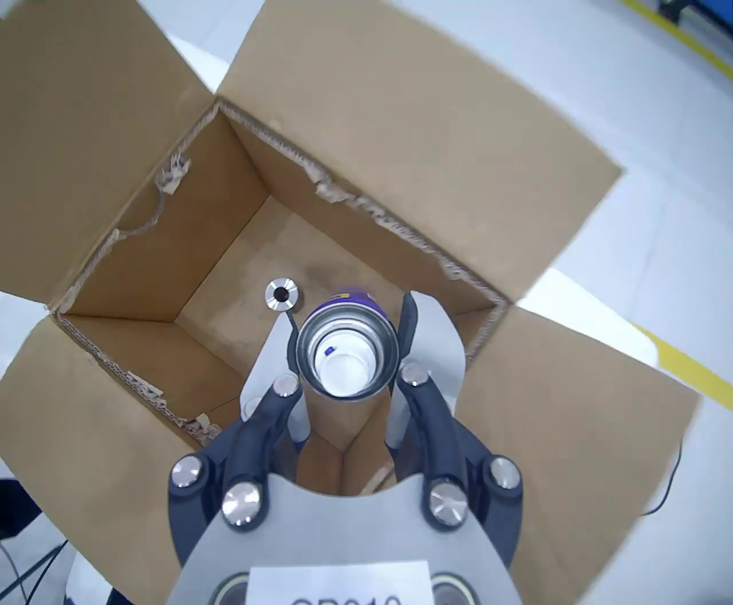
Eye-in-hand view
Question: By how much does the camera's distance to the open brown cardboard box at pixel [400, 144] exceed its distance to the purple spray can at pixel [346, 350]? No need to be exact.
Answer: Approximately 117 mm.

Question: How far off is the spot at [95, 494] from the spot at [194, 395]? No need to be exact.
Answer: Around 96 mm.

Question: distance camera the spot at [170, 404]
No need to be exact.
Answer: The camera is 229 mm from the spot at [170, 404].

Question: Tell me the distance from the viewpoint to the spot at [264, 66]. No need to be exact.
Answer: Roughly 219 mm.

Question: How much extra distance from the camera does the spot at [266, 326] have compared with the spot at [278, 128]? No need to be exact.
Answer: About 132 mm.

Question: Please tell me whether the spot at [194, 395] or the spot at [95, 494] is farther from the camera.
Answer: The spot at [194, 395], I'd say.

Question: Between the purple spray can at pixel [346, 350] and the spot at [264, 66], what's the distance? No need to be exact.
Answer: It's about 255 mm.

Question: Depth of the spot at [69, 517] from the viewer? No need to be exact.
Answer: 187 mm.

